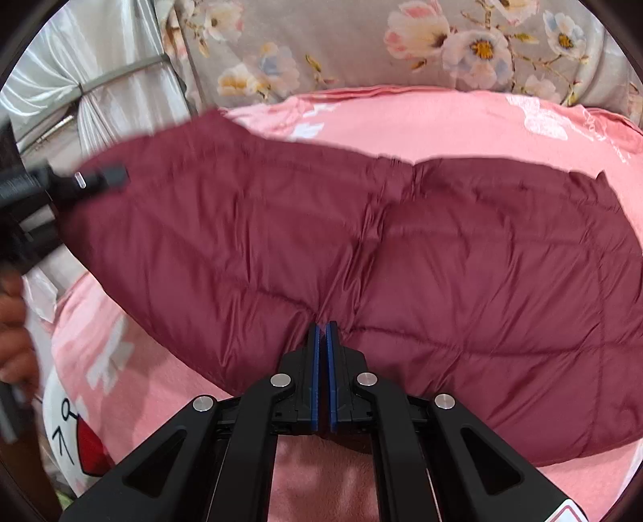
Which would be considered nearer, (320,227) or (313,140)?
(320,227)

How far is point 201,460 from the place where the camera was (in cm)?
4.4

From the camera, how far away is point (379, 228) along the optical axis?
16.4 centimetres

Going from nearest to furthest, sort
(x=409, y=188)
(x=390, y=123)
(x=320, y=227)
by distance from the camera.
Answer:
(x=320, y=227)
(x=409, y=188)
(x=390, y=123)

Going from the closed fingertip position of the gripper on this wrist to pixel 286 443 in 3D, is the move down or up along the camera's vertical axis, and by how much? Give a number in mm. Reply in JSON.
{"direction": "down", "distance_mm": 69}

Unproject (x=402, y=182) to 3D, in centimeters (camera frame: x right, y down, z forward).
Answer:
(6.7, -7.3, 19.4)

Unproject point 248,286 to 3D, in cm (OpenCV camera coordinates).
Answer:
(-4.2, 1.0, 13.5)

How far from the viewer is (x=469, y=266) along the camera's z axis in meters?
0.124

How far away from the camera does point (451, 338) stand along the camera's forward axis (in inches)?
4.35

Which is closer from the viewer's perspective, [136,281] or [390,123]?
[136,281]

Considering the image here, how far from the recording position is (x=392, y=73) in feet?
1.654

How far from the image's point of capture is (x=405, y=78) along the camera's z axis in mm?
510

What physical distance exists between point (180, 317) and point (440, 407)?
5.03 inches

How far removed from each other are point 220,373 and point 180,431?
0.067 m

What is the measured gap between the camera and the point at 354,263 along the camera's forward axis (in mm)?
147

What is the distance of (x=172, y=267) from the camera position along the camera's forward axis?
126 millimetres

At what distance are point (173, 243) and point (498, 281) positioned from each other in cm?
19.3

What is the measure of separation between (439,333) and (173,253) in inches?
6.09

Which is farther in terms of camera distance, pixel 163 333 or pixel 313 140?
pixel 313 140

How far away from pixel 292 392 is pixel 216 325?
0.214 feet

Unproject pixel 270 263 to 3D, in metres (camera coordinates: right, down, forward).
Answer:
(-0.031, -0.003, 0.142)

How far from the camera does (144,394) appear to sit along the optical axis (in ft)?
0.562

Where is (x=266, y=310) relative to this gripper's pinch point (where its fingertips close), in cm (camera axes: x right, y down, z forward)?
(-3.1, -1.5, -0.3)

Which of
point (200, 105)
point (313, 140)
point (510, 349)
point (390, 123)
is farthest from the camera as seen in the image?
point (200, 105)

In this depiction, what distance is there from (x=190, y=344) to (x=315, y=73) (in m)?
0.766

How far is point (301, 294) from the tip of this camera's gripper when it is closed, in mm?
27

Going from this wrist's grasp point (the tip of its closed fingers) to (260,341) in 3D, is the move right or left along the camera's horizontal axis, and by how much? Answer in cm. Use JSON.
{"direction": "left", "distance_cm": 3.2}
